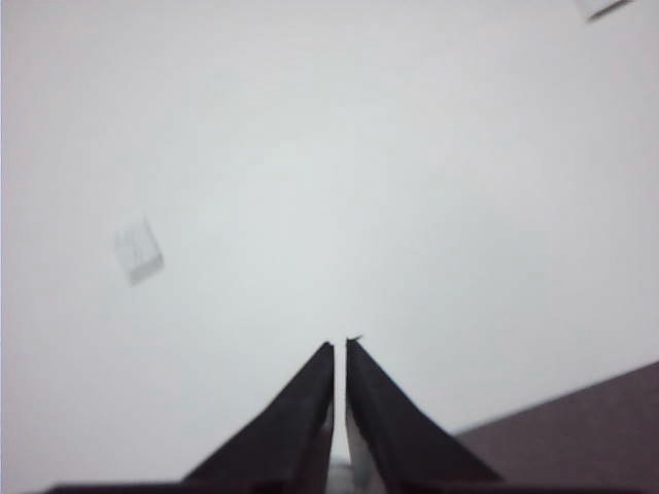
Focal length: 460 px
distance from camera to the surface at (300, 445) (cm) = 8
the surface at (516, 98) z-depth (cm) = 69
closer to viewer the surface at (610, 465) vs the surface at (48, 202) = surface at (610, 465)
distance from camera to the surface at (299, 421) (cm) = 8
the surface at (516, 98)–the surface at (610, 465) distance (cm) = 50
